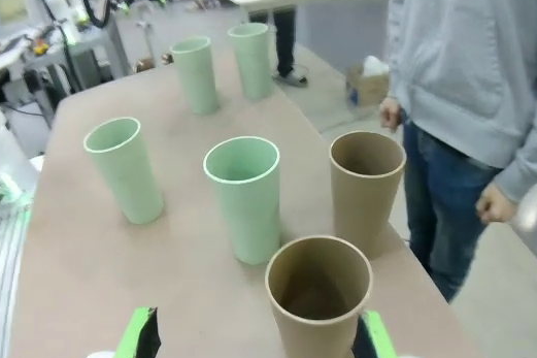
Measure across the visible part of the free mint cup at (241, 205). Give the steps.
Actual span ≈ 16.4 cm
Endpoints: (241, 137), (241, 261)
Span in the image = 261 − 137 = 124 px
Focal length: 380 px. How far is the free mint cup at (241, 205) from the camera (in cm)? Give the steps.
Distance = focal length × actual span ÷ span in the image = 380 × 16.4 ÷ 124 = 50.3 cm
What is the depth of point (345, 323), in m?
0.271
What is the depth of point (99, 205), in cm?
72.0
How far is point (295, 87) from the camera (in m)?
2.585
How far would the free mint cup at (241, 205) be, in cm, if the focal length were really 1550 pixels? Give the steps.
Distance = focal length × actual span ÷ span in the image = 1550 × 16.4 ÷ 124 = 205.0 cm
